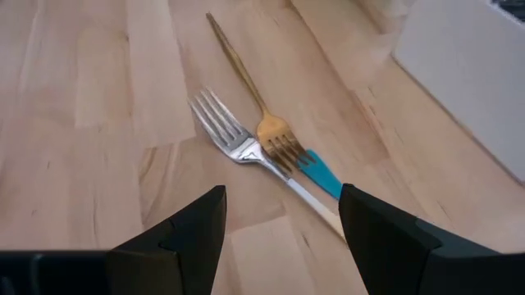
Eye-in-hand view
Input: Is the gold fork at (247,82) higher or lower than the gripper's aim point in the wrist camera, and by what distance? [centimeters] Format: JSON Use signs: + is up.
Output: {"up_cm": 2.8}
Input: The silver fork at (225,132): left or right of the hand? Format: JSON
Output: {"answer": "left"}
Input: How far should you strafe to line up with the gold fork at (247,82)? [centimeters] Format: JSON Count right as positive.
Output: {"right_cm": -2.3}
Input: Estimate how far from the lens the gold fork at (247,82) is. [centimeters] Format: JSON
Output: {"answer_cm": 23.8}
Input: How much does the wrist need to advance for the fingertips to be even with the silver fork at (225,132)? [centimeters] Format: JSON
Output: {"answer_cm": 10.4}
